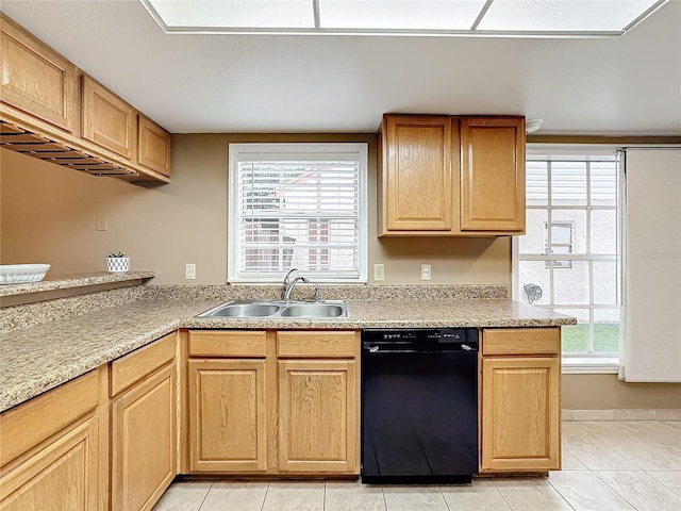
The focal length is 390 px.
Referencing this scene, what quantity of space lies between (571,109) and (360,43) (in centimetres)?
150

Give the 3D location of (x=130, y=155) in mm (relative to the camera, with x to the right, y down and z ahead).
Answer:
(-1199, -568, 2211)

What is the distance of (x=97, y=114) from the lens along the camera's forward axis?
6.19 ft

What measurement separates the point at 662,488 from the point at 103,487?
261 centimetres

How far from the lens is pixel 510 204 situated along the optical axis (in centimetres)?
244

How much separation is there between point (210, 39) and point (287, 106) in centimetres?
73

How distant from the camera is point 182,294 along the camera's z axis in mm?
2725

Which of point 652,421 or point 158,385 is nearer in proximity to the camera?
point 158,385

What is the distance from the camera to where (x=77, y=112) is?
5.72 feet

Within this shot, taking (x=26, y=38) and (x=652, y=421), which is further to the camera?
(x=652, y=421)

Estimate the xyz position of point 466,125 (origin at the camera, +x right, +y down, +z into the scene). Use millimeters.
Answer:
(788, -815, 2422)

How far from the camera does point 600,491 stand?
1.98 m

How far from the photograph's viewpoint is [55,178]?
107 inches

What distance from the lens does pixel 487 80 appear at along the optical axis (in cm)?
193

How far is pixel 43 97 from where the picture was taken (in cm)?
153

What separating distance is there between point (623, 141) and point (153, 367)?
334cm

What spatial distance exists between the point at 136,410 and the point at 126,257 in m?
1.34

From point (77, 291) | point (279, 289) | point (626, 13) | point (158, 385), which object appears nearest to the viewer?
point (626, 13)

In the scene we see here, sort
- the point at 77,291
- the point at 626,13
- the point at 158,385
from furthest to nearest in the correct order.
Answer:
1. the point at 77,291
2. the point at 158,385
3. the point at 626,13

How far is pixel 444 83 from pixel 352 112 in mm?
594

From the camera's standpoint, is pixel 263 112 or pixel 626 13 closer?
pixel 626 13

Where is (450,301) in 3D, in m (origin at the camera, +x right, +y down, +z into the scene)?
(0.75, 0.32, 2.64)

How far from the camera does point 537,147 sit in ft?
9.18
